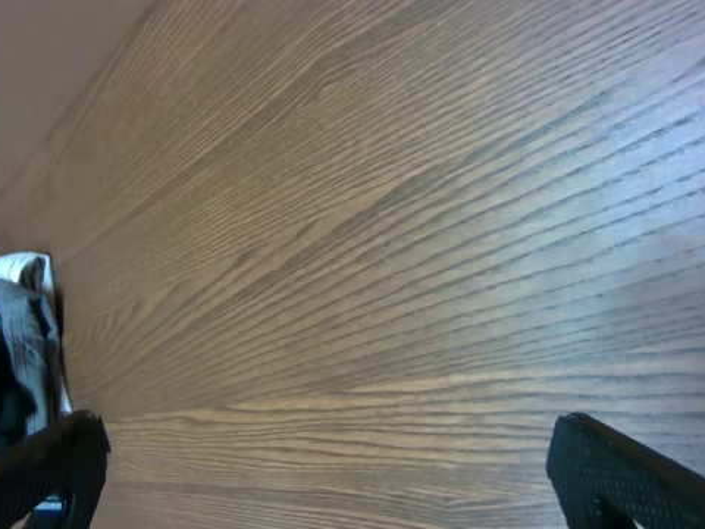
(1) Along the viewing direction, how far away is the point at 655,63? [cm] Use a full sentence.
Solution: The point at 655,63 is at a depth of 21.4 cm.
(2) quick q: the point at 535,238 farther from cam than the point at 348,232? True or false?
Solution: False.
(3) Is the point at 392,219 less than 14 cm out from the lens? True or false?
Solution: False.
(4) Farther one, the point at 285,257 or the point at 5,184? Use a full sentence.
Solution: Between the point at 285,257 and the point at 5,184, the one lying at greater depth is the point at 5,184.
(5) Say the depth of the point at 310,24. [cm] Use a full sentence.
Solution: The point at 310,24 is at a depth of 32.5 cm.
